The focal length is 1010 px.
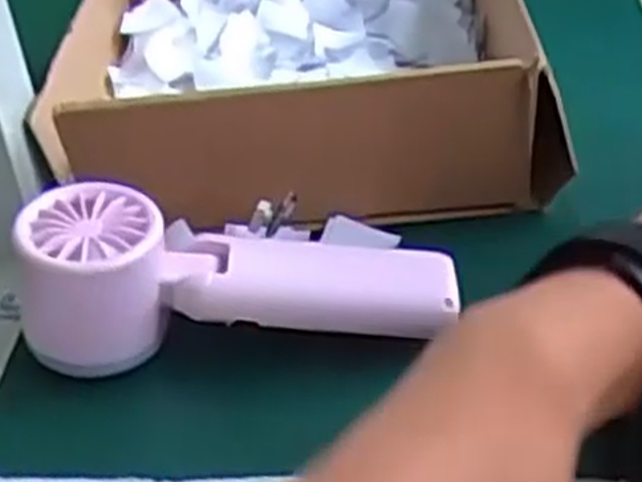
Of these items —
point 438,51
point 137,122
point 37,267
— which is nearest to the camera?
point 37,267

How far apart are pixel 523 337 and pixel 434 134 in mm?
167

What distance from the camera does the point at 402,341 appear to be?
1.252ft

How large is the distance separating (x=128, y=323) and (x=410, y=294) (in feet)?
0.348

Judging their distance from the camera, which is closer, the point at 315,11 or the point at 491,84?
the point at 491,84

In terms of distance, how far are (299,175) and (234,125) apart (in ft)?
0.127

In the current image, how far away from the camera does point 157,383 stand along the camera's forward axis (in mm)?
400

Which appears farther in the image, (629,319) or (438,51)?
(438,51)

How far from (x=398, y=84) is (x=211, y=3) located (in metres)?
0.202

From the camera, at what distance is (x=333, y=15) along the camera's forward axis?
1.883 ft

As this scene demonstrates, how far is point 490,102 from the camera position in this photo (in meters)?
0.417

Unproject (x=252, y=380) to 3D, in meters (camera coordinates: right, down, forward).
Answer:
(-0.027, 0.054, 0.396)

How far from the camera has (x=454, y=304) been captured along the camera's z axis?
0.381m

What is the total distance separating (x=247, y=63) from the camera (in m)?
0.528

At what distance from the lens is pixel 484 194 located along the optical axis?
17.44 inches

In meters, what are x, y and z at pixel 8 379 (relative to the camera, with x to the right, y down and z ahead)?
(-0.121, 0.053, 0.394)

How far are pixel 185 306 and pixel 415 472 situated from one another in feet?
0.525

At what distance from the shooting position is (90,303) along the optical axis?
363 millimetres

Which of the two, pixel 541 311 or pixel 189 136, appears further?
pixel 189 136

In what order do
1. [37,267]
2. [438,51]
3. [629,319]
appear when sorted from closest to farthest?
1. [629,319]
2. [37,267]
3. [438,51]

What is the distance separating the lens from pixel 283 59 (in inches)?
20.73

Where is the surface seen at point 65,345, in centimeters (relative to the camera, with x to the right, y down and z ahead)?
(-9.3, 3.8, 37.1)

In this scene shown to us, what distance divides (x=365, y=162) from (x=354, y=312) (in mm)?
79
